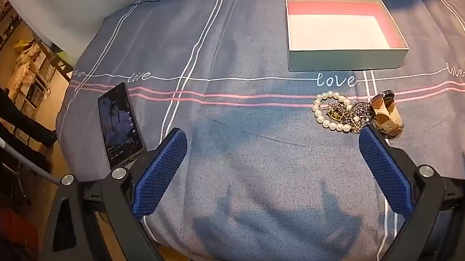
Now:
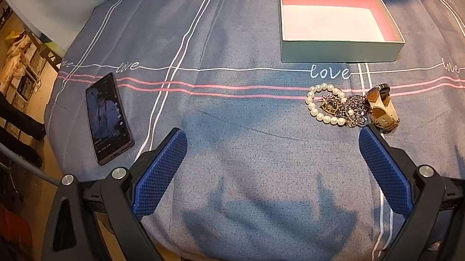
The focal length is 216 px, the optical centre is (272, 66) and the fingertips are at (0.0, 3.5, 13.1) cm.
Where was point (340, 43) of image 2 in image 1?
[345, 51]
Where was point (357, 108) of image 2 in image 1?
[362, 115]
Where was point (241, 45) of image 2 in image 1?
[250, 55]
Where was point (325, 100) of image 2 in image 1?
[331, 108]
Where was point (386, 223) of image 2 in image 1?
[390, 226]
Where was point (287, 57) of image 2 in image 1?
[294, 66]
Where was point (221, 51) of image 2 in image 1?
[231, 61]
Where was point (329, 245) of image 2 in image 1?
[335, 248]
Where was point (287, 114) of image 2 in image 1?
[295, 121]
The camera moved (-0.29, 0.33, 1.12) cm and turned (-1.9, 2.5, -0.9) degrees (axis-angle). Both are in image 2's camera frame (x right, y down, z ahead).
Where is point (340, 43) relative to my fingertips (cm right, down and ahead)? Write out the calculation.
Same point in image 1: (345, 51)
Lens distortion: small
Corrected for the turn = (345, 51) rotated by (1.9, -2.5, 0.9) degrees = (335, 45)
Shift in x = 335 - 340 = -5 px, too small to triangulate
Depth by eye ≈ 30.0 cm
Right of the camera ≈ 9.7 cm
Down from the camera ≈ -3.3 cm
From the fingertips = (right, down, depth) - fingertips = (9.7, -3.3, 30.0) - (0.0, 3.5, 13.1) = (9.7, -6.8, 16.9) cm
Between the fingers? no
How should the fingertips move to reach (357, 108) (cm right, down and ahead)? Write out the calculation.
Same point in image 1: (362, 115)
Lens distortion: small
Corrected for the turn = (362, 115) rotated by (1.9, -2.5, 0.9) degrees = (350, 108)
Shift in x = 350 - 357 = -7 px, too small to triangulate
Depth by eye ≈ 28.0 cm
Right of the camera ≈ 11.8 cm
Down from the camera ≈ 6.0 cm
From the fingertips = (right, down, depth) - fingertips = (11.8, 6.0, 28.0) - (0.0, 3.5, 13.1) = (11.8, 2.5, 14.9) cm
Between the fingers? no
